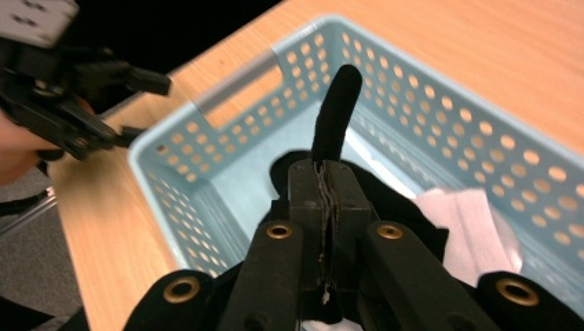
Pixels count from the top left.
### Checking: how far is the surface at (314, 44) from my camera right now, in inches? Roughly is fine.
11

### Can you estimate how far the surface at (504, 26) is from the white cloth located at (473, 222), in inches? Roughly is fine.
10

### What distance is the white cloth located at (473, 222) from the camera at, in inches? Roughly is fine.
8

